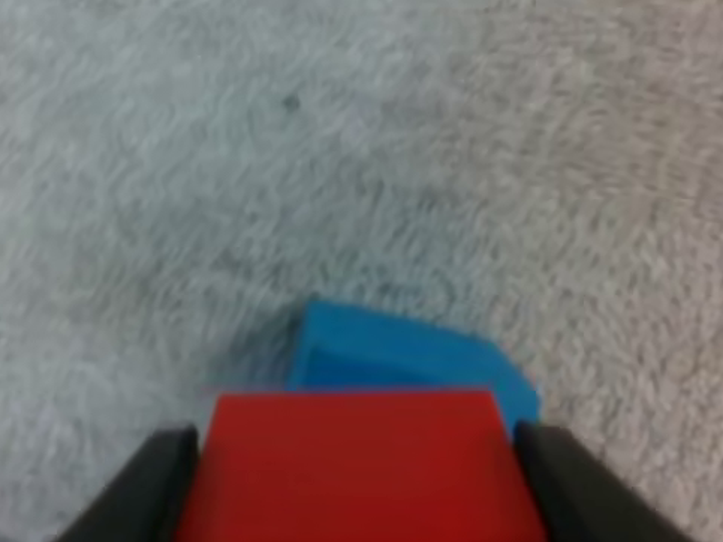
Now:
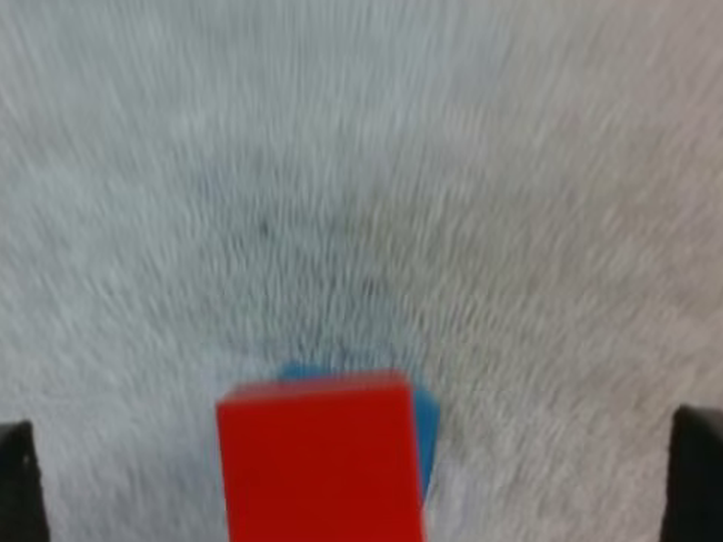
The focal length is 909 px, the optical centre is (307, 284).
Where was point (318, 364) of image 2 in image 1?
[347, 300]
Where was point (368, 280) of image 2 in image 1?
[429, 190]
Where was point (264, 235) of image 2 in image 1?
[288, 115]
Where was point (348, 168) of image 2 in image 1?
[418, 28]
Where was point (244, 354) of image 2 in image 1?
[247, 279]
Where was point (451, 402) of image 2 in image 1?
[520, 364]
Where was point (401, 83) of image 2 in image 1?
out of view
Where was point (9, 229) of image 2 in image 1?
out of view
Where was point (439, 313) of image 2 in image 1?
[519, 246]
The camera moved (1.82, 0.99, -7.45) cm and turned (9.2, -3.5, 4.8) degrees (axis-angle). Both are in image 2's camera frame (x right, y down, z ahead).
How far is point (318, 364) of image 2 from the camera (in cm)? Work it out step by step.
Same point in image 1: (347, 300)
Lens distortion: small
Without the rotation = (347, 300) rotated by (-9.2, 3.5, -4.8) degrees = (411, 442)
Disparity in x = 411 - 318 = 93 px
Pixels from centre = 411 - 307 = 104 px
Depth = (focal length * move right - pixels from centre * move ahead) / disparity = (909 * 1.82 - 104 * (-7.45)) / 93 = (1654.38 - (-774.8)) / 93 = 2429.18 / 93 = 26.1 cm
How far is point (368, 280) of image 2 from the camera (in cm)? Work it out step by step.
Same point in image 1: (429, 190)
Lens distortion: small
Without the rotation = (429, 190) rotated by (-9.2, 3.5, -4.8) degrees = (483, 324)
Disparity in x = 483 - 368 = 115 px
Pixels from centre = 483 - 307 = 176 px
Depth = (focal length * move right - pixels from centre * move ahead) / disparity = (909 * 1.82 - 176 * (-7.45)) / 115 = (1654.38 - (-1311.2)) / 115 = 2965.58 / 115 = 25.8 cm
